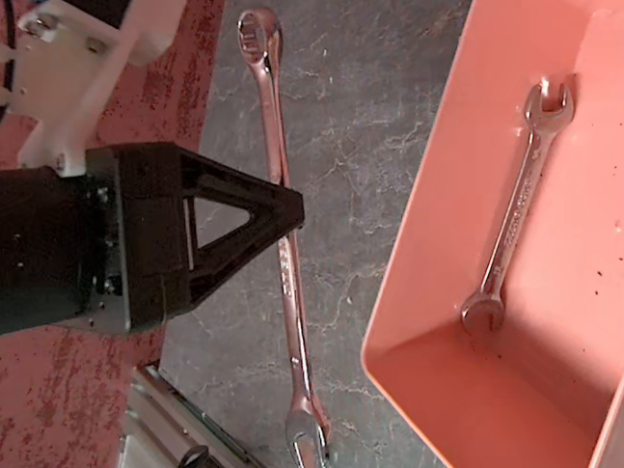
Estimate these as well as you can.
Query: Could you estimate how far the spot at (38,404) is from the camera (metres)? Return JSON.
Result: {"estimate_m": 0.870}
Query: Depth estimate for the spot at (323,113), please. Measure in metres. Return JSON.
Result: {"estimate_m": 0.602}
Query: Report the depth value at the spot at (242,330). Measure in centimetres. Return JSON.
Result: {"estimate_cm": 69.0}
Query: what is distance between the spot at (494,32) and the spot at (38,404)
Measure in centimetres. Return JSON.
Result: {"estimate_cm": 70.3}
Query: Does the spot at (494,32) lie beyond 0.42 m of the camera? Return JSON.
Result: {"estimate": false}
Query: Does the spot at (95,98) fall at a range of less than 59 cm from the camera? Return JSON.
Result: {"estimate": true}
